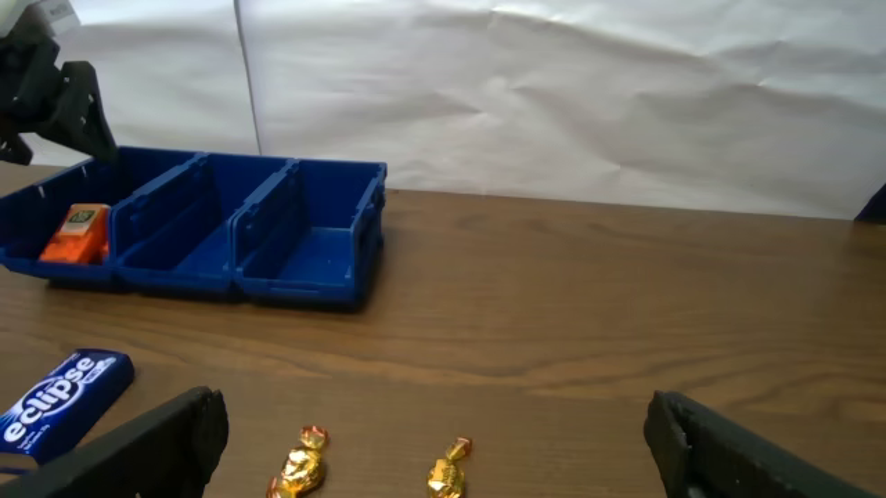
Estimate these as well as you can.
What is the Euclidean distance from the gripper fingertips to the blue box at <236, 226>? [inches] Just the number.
12.2
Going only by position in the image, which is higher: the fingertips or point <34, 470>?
the fingertips
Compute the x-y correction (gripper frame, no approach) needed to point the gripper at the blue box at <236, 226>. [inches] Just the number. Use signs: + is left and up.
(+6.6, -3.0)
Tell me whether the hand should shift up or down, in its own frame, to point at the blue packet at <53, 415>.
down
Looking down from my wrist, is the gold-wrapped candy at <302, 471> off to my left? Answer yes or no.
yes
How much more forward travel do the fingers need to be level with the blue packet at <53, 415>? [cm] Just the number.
10.3
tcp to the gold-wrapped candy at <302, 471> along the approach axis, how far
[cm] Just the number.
9.0
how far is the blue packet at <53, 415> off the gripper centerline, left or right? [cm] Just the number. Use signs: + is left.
+22.1
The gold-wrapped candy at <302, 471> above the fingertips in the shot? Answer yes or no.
no
